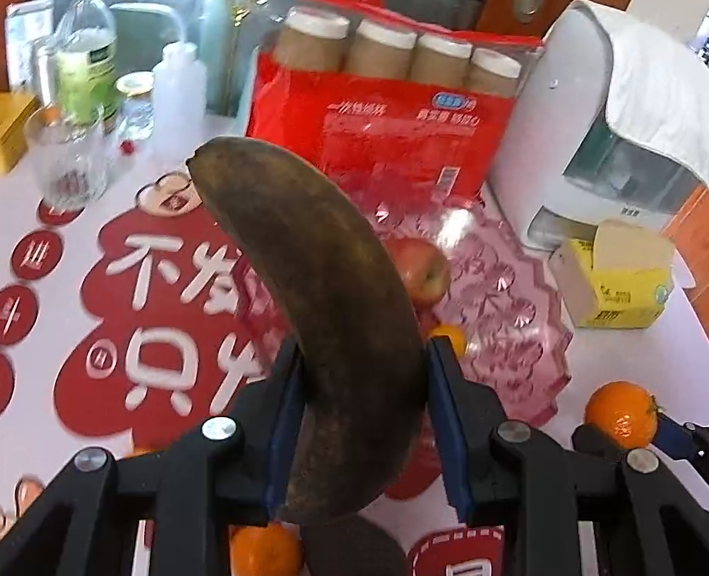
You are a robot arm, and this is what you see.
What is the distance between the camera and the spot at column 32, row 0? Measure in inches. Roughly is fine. Somewhere near 14 in.
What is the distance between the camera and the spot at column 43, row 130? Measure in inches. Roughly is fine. I'd say 13 in.
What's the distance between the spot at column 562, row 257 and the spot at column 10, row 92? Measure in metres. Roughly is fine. It comes to 0.74 m.
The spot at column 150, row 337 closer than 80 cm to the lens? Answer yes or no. yes
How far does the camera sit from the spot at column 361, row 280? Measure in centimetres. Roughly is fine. The camera is 10 cm from the spot at column 361, row 280.
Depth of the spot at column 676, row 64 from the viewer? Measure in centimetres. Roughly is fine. I'd estimate 32 cm.
